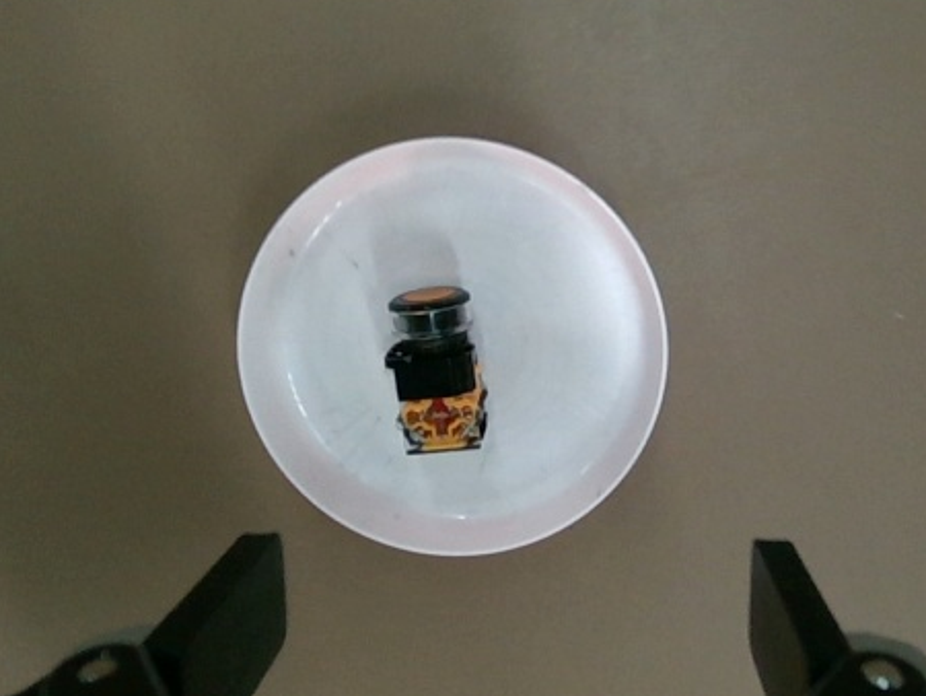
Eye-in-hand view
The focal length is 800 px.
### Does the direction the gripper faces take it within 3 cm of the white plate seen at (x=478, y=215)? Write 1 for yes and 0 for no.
0

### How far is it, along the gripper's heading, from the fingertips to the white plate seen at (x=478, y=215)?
18.5 cm

